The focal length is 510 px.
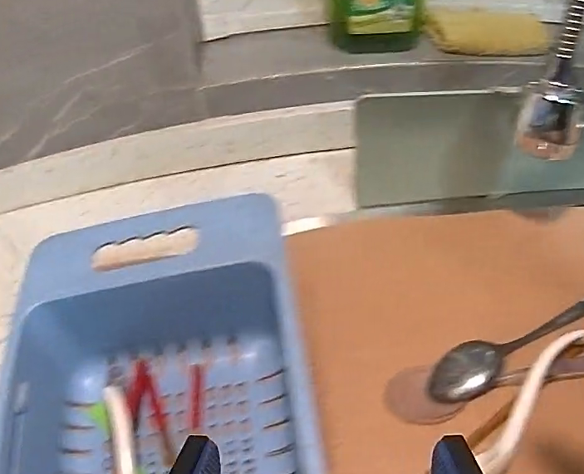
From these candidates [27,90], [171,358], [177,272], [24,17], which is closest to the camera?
[177,272]

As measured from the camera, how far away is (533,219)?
37.1 centimetres

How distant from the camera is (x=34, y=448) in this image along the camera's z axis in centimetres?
25.9

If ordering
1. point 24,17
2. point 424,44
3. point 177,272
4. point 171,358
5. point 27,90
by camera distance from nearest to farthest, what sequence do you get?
point 177,272 < point 171,358 < point 24,17 < point 27,90 < point 424,44

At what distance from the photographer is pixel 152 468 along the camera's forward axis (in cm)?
28.5

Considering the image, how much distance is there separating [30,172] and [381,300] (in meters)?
0.38

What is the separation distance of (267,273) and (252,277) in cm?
1.3

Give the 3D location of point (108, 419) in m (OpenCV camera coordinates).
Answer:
(-0.125, 0.118, 0.311)

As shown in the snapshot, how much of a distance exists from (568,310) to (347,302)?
0.15m

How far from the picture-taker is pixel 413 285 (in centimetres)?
34.2

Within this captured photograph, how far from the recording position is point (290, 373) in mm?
243

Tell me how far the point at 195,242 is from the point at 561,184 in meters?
0.34

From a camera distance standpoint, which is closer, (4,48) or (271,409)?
(271,409)

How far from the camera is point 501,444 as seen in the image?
23.8cm

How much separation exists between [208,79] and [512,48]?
0.981 feet

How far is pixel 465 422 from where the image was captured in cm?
26.5

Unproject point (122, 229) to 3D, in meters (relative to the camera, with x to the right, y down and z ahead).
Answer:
(-0.116, -0.007, 0.338)

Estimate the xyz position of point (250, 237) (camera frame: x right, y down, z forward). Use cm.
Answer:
(-2.6, 0.0, 31.5)

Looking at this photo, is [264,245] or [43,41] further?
[43,41]

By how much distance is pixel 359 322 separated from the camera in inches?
12.91

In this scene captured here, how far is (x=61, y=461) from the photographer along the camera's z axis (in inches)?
11.11

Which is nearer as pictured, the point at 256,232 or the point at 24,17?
the point at 256,232

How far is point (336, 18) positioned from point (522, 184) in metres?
0.23
